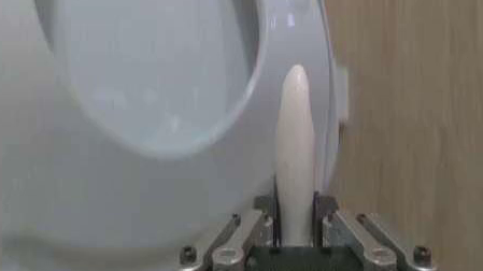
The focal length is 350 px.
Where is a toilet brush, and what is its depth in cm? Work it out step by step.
Location: (295, 147)
Endpoints: (275, 155), (314, 155)
Size in the image = 314 - 275 = 39 px
Physical size ≈ 2.0 cm
Depth = focal length · physical size / size in the image = 350 · 2.0 / 39 = 17.9 cm
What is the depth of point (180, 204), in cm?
30.6
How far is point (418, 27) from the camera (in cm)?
64.5
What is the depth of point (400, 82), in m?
0.67
